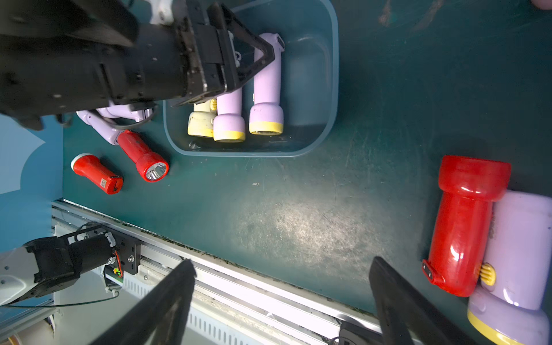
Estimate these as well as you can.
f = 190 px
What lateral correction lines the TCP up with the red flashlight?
right 171 mm
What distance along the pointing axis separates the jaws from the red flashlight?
72 mm
